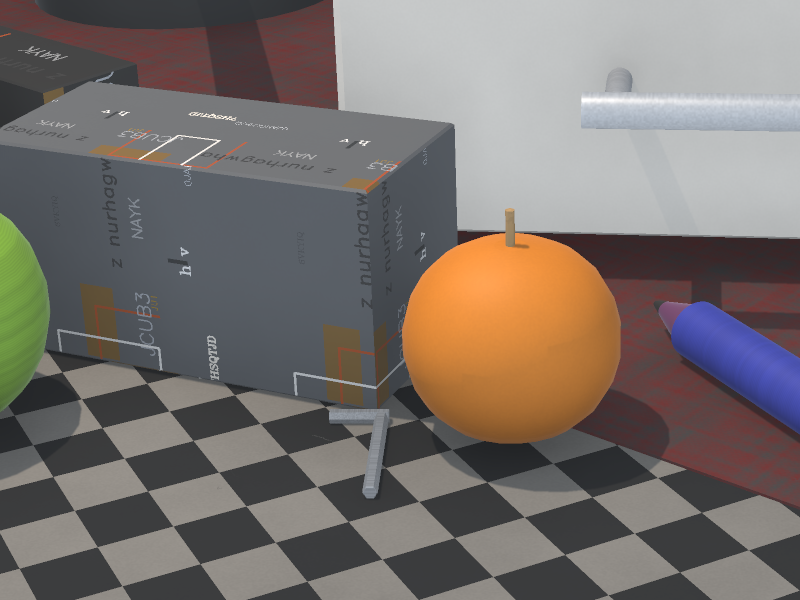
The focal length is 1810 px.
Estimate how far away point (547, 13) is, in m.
0.560
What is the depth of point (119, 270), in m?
0.536
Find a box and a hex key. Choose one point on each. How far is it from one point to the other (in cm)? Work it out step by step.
Box: at (231, 234), depth ≈ 51.4 cm
Hex key: at (376, 441), depth ≈ 49.6 cm
Difference in the image plane ≈ 7.1 cm
Depth difference = 51.4 - 49.6 = 1.8 cm
Straight-line distance = √(difference in the image plane² + depth difference²) = √(7.1² + 1.8²) = 7.3 cm
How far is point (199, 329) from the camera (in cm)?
53.2
